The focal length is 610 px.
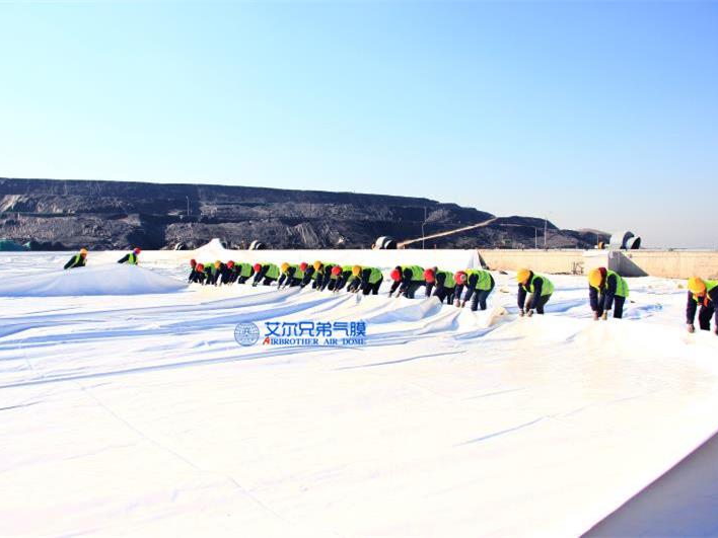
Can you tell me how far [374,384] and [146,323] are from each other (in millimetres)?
4057

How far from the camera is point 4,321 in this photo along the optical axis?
7.26 metres

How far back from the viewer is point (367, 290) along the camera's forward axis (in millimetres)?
10439

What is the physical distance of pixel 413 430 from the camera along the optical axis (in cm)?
345

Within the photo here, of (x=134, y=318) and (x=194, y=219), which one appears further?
(x=194, y=219)

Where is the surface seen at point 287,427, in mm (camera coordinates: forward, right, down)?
(3513, -414, 916)

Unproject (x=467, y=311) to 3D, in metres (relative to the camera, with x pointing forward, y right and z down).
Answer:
(7.49, 1.33, 0.53)

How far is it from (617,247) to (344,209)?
42.0 m

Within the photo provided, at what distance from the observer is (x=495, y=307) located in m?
7.25

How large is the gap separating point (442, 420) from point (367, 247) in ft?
137

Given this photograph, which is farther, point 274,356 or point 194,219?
point 194,219

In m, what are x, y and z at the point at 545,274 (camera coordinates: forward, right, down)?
(19.65, 6.01, 0.16)

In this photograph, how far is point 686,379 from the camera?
15.3ft

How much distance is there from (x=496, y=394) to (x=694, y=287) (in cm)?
342

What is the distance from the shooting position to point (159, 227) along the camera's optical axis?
157 ft

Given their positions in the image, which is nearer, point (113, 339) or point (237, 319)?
point (113, 339)

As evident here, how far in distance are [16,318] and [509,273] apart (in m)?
15.5

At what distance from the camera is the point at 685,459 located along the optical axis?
8.29 ft

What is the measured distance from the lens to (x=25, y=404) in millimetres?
3997

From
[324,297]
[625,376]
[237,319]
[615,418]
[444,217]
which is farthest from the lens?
[444,217]

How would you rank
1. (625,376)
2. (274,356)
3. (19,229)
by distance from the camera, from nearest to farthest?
(625,376), (274,356), (19,229)

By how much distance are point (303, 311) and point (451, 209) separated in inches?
2325

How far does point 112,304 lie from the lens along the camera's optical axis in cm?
1025
